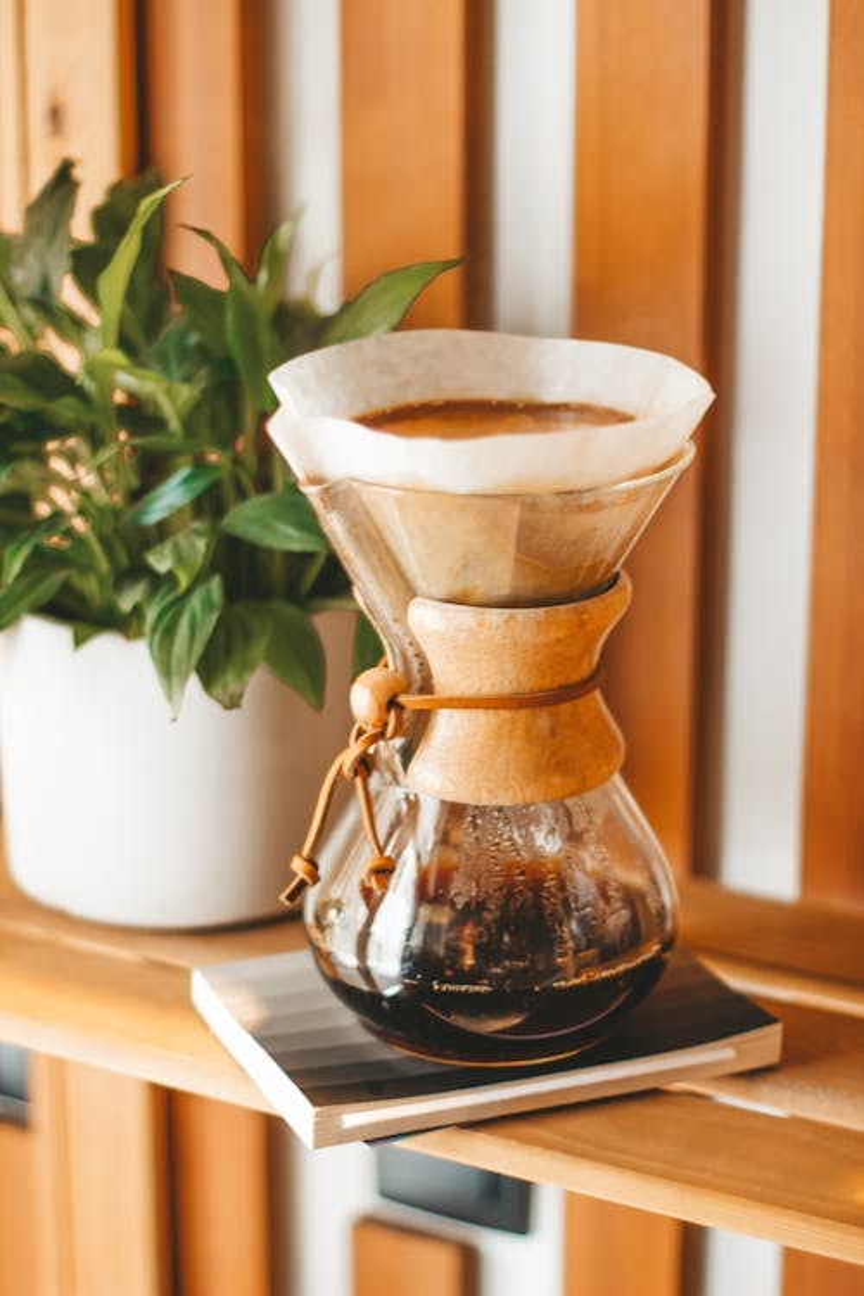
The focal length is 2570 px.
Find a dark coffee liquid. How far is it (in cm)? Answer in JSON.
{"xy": [498, 987], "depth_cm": 88.9}
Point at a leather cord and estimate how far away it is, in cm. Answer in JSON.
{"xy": [360, 775], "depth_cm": 90.3}
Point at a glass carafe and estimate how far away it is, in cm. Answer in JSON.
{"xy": [489, 790], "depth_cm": 89.2}
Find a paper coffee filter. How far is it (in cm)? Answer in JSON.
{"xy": [477, 377], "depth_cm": 98.2}
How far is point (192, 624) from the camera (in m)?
0.982
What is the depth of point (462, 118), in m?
1.096
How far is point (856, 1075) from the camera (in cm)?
94.2
